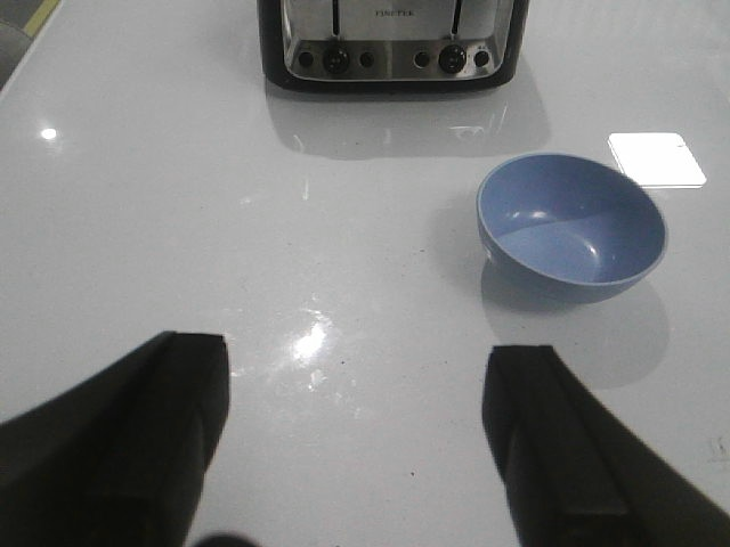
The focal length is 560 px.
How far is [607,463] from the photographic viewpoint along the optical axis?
79 mm

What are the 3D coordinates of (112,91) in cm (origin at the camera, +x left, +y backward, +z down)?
(26.8, -59.6, -16.5)

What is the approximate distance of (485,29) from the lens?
1.801 ft

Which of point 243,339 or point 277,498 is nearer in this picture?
point 277,498

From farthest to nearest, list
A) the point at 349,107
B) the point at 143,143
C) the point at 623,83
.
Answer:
the point at 623,83
the point at 349,107
the point at 143,143

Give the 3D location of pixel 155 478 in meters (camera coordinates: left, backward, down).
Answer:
(0.028, -0.076, 0.031)

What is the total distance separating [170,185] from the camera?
503mm

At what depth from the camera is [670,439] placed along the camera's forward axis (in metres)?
0.357

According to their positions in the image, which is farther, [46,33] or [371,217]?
[46,33]

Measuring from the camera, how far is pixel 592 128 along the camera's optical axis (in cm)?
57.3

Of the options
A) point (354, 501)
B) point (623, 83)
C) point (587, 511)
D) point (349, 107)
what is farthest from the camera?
point (623, 83)

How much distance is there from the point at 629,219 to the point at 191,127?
0.410m

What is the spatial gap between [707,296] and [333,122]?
365 millimetres

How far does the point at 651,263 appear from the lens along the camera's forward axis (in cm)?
37.7

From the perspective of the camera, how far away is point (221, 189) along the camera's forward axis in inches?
19.72

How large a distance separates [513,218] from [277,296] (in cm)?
20.6

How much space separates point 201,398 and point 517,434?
2.08 inches

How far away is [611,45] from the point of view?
68.2 centimetres

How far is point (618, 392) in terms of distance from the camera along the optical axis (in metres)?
0.378

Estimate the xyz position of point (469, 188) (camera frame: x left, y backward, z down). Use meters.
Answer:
(-0.094, -0.510, -0.054)

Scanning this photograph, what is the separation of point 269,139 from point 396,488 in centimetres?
34.8

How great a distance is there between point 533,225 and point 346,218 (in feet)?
0.521

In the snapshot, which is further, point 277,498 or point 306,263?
point 306,263
